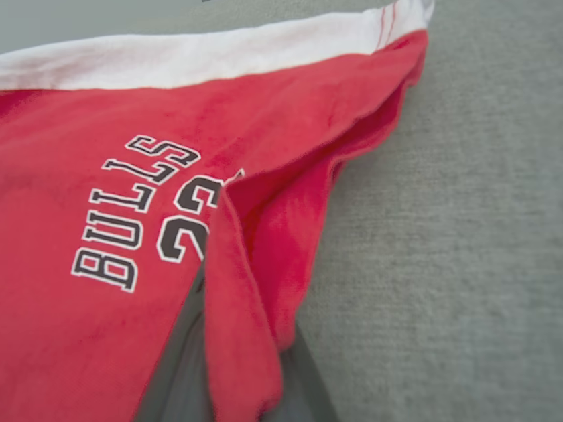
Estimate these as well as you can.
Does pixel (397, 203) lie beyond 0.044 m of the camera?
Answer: Yep.
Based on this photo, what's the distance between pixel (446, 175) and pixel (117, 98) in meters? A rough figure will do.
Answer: 0.13 m.
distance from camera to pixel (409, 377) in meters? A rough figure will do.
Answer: 0.08 m.
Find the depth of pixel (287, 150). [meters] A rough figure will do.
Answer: 0.10 m.
